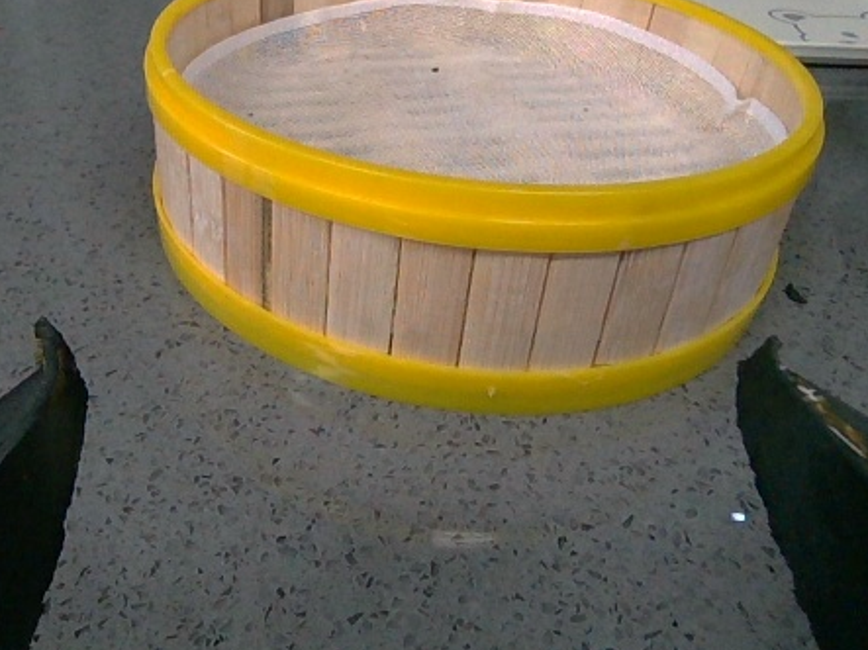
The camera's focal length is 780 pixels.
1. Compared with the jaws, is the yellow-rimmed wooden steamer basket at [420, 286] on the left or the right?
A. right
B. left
A
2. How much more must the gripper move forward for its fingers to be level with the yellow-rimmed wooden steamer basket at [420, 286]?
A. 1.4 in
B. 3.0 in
B
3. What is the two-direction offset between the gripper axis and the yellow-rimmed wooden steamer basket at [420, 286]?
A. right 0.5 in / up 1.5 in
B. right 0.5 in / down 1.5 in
B
